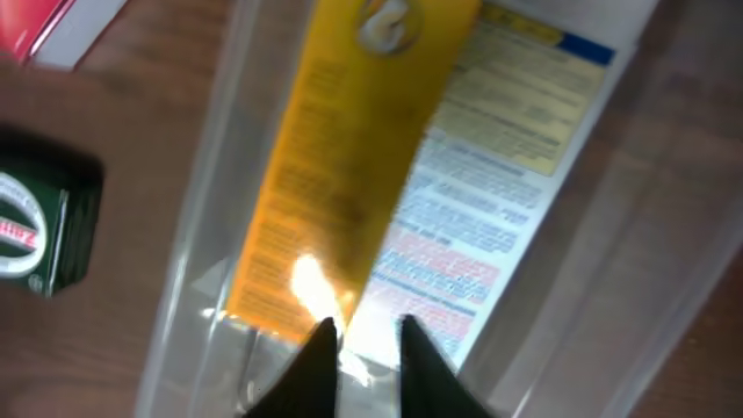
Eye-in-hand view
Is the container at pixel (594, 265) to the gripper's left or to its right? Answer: For the container at pixel (594, 265), it's right.
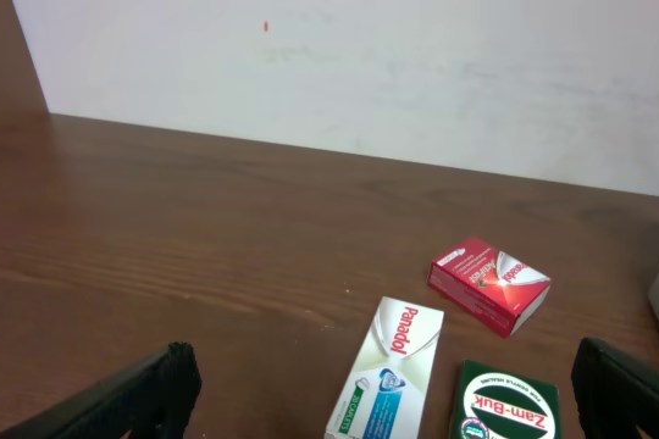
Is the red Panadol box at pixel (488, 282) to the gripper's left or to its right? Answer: For the red Panadol box at pixel (488, 282), it's right.
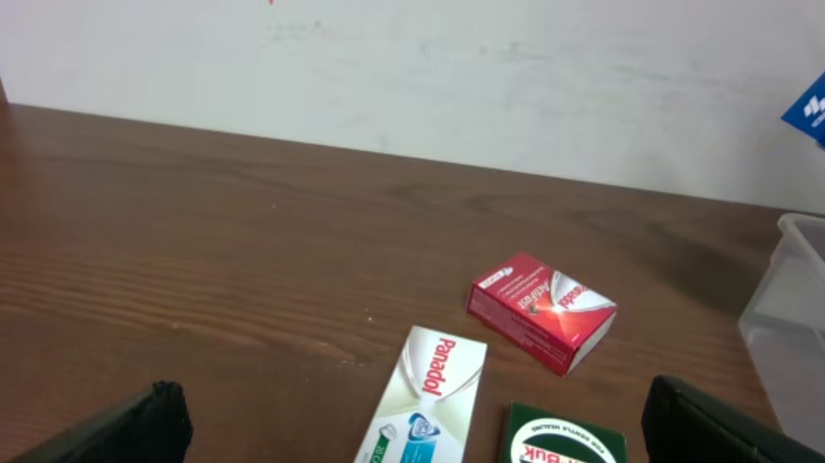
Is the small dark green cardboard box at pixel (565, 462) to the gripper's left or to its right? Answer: For the small dark green cardboard box at pixel (565, 462), it's right.
